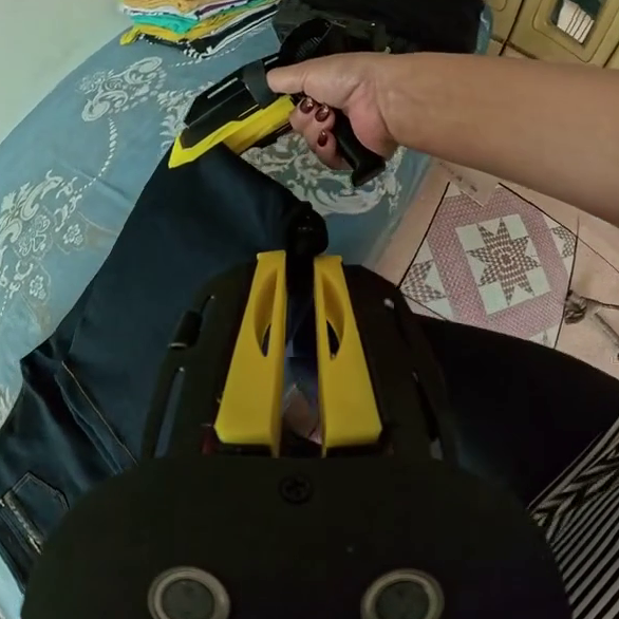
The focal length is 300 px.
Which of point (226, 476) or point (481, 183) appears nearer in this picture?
point (226, 476)

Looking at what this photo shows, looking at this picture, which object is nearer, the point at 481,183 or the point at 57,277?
the point at 57,277

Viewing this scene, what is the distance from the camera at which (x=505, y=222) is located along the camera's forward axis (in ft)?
3.93

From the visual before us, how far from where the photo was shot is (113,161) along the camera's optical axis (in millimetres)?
538

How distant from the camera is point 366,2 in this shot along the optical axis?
433mm

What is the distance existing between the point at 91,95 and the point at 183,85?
0.36 metres

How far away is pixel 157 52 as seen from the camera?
0.64 m

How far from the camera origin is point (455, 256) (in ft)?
3.82

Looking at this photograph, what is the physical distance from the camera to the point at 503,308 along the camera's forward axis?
1.11 m

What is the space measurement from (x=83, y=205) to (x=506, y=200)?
5.500 feet

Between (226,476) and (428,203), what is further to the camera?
(428,203)

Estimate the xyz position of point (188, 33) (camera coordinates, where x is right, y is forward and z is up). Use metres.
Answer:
(-0.338, 0.547, 0.758)

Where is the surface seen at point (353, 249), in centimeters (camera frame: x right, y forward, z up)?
(7.6, 50.3, 10.2)

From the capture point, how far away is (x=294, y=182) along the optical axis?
0.50 metres

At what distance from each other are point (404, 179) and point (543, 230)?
119.7 cm

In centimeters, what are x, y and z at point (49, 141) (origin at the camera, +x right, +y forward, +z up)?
(-77.7, 56.7, 46.8)

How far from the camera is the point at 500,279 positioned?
1.14 m

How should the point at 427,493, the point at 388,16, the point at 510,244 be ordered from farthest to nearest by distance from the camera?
1. the point at 510,244
2. the point at 388,16
3. the point at 427,493

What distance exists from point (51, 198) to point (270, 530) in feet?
2.78

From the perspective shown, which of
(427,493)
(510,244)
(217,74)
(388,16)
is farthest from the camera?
(510,244)

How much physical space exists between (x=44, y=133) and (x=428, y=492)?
1.14 m

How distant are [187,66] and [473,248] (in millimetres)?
1283

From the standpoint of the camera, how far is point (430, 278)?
3.768ft
